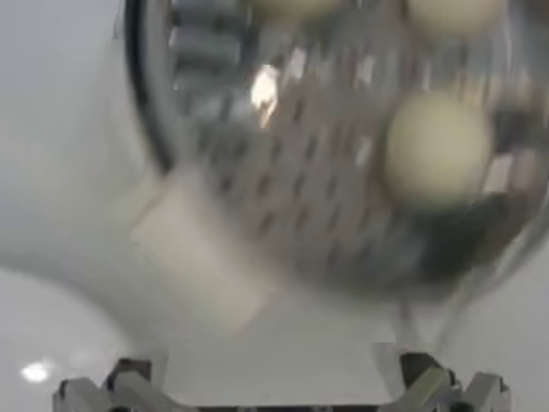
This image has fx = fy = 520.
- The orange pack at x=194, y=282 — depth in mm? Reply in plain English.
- I can't see the orange pack here.
